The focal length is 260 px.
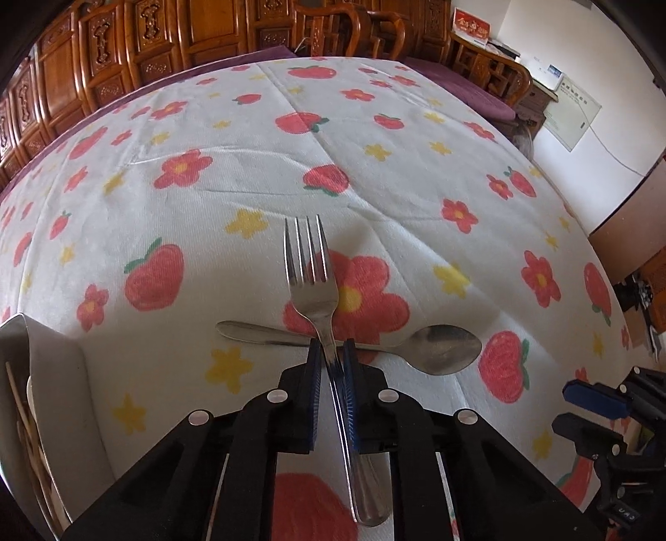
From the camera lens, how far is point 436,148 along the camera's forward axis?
23.1 cm

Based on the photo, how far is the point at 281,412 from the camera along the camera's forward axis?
0.240 ft

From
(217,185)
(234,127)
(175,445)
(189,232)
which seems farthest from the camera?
(234,127)

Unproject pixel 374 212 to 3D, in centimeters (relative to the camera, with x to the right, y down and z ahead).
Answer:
(3.0, -5.1, 17.6)

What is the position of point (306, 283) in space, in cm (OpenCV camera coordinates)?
(-1.5, 0.0, 14.6)

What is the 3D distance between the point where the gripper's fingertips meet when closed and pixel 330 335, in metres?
0.008

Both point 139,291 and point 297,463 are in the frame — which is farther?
point 139,291

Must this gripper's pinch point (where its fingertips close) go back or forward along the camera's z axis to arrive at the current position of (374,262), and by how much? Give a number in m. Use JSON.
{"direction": "forward", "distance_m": 0.027}

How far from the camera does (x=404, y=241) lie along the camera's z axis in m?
0.168

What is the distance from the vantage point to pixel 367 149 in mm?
211

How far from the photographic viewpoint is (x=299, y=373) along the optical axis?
95mm

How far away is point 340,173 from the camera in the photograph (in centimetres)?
19.1

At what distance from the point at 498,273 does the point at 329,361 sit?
5.67 inches

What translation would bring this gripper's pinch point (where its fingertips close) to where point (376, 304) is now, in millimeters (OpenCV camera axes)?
(26, -23, 15)

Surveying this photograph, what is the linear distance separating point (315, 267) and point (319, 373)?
6.7 cm

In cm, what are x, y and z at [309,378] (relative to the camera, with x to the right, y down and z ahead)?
(-0.8, 3.6, 9.2)

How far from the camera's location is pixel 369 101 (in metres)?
0.266

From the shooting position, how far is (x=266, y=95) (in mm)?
251

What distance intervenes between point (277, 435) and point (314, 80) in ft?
1.327

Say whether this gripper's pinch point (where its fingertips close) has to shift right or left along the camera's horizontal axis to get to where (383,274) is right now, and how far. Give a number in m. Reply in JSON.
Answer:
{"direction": "right", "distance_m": 0.032}

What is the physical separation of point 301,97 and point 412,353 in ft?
1.001

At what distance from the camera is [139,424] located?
0.319ft

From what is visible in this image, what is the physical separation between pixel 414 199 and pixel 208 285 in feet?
0.528

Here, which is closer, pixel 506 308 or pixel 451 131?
pixel 506 308

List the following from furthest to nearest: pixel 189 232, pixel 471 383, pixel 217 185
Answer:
pixel 217 185 > pixel 189 232 > pixel 471 383

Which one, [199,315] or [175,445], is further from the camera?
[199,315]

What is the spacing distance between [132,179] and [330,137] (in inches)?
7.73
